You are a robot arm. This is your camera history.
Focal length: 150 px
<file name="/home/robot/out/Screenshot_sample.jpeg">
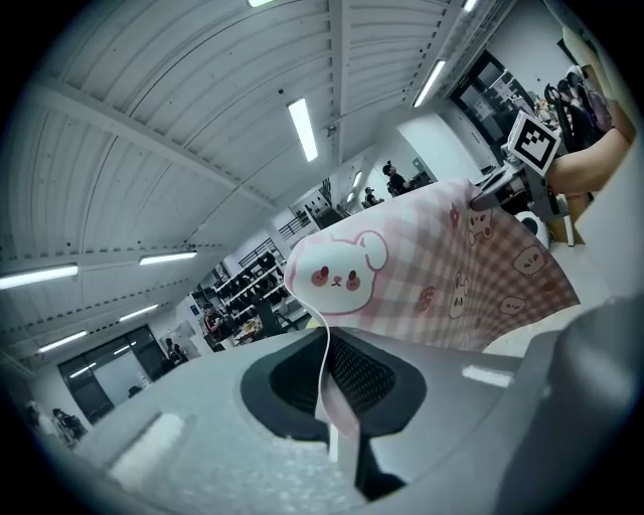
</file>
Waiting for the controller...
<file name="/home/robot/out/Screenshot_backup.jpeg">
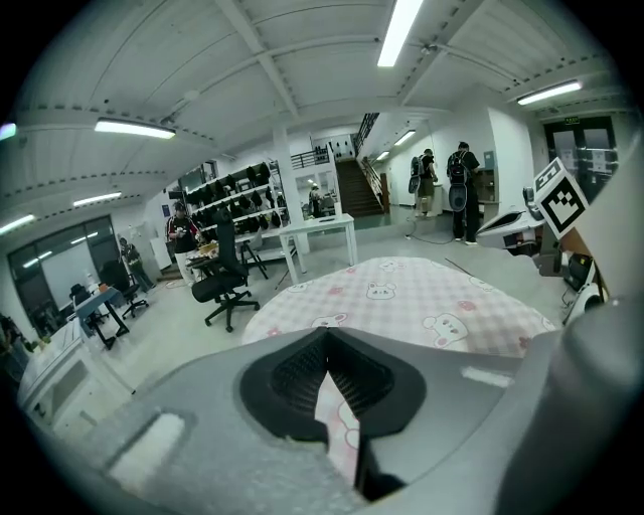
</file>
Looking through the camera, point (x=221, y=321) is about 1.4 m away.
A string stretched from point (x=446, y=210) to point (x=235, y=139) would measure 5.2 m.
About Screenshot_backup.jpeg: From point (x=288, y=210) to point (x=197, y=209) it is 1.9 m.
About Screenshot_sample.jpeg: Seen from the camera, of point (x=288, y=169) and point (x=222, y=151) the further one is point (x=288, y=169).
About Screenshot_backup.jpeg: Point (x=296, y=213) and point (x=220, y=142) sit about 2.3 m from each other.
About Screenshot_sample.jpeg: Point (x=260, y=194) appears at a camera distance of 2.9 m.
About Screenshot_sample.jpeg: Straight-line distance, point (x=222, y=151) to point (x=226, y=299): 3.4 m.
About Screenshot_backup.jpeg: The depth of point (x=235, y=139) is 2.4 m.
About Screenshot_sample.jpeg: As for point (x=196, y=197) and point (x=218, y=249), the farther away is point (x=218, y=249).
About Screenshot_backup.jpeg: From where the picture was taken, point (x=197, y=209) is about 2.5 m away.
